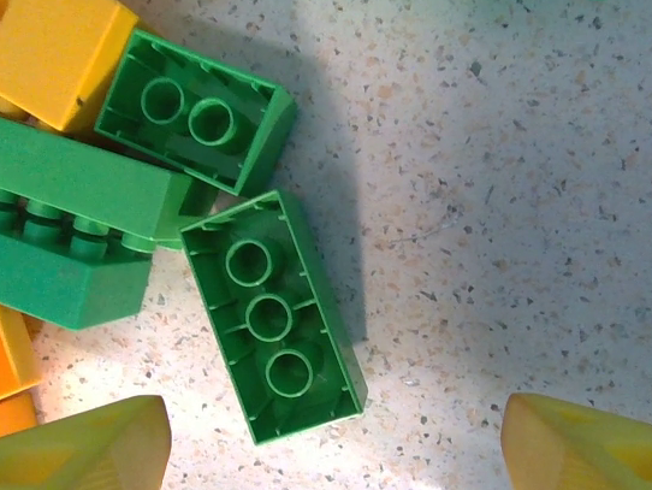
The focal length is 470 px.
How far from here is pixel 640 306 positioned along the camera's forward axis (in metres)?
0.131

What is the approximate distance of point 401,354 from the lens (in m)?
0.143

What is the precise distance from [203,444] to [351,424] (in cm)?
5.0

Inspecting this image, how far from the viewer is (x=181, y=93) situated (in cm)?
13.1

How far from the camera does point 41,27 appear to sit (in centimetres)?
12.8

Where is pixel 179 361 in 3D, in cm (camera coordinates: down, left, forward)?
(3.9, 4.9, 15.6)

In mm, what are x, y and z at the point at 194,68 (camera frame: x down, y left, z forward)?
(-52, 39, 139)

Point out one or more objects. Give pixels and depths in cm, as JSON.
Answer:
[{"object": "upturned green brick", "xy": [272, 318], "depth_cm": 13.4}]

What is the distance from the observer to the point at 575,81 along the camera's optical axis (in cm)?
13.3

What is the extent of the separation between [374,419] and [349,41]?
0.117 m

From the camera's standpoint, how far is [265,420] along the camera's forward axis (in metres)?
0.130

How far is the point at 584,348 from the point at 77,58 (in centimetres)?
16.3

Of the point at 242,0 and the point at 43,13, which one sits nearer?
the point at 43,13

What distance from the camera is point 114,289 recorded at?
140 millimetres

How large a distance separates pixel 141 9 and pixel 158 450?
0.459ft

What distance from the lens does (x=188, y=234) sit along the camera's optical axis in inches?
5.16

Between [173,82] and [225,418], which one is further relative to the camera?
[225,418]
